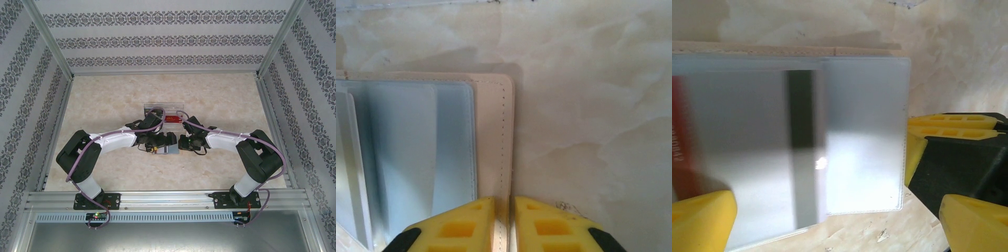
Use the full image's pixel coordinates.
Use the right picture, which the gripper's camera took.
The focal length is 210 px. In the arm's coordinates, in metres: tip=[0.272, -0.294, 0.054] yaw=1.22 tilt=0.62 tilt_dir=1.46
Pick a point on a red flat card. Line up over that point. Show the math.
Red flat card: pixel (679, 147)
Going straight down, the gripper lands at: (816, 182)
Error right in the image ~ -0.053 m
Error up in the image ~ 0.029 m
Image right, in the arm's axes = (cos(yaw), sin(yaw)) = (cos(1.22), sin(1.22)) = (0.344, 0.939)
Image up, in the arm's axes = (-sin(yaw), cos(yaw)) = (-0.939, 0.344)
Move = error right * image right + error up * image up = -0.053 * (0.344, 0.939) + 0.029 * (-0.939, 0.344) = (-0.045, -0.040) m
Target = tip + move = (0.272, -0.294) + (-0.045, -0.040) = (0.227, -0.334) m
Distance to move = sqrt((-0.045)**2 + (-0.040)**2) = 0.060 m
Already lined up (within 0.02 m)? 0.060 >= 0.02, so no
